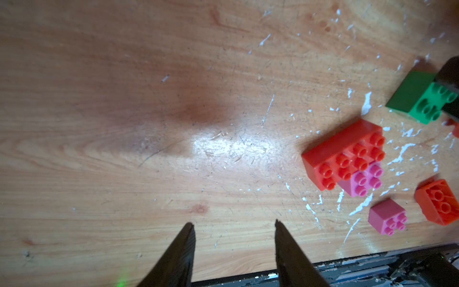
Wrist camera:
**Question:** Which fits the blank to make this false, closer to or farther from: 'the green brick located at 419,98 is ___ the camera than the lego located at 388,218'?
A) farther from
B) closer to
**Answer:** A) farther from

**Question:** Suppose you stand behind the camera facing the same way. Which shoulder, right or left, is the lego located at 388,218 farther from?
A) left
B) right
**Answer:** A) left

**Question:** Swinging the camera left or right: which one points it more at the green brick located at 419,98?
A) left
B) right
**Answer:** B) right

